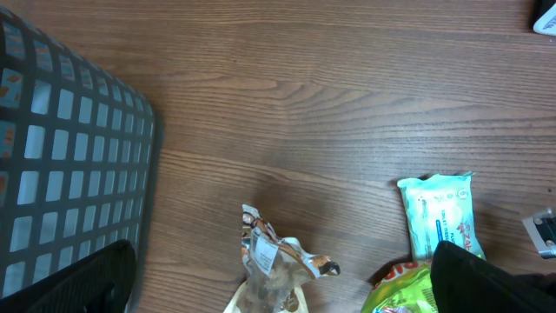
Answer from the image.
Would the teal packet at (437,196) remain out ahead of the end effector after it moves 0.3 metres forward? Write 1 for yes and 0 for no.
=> 0
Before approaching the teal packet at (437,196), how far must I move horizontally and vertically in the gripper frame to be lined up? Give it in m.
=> right: 0.183 metres, down: 0.111 metres
